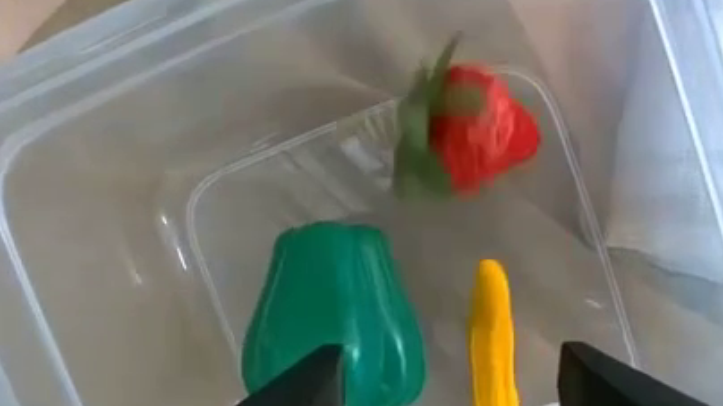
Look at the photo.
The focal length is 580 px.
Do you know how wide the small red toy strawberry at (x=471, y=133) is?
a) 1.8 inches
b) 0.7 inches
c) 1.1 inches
a

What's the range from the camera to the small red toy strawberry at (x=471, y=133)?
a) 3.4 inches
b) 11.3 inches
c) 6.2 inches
c

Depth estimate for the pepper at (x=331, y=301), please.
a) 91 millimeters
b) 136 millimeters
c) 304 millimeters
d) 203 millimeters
b

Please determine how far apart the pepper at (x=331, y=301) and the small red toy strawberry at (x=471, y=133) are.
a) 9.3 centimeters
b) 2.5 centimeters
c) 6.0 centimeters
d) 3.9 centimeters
c

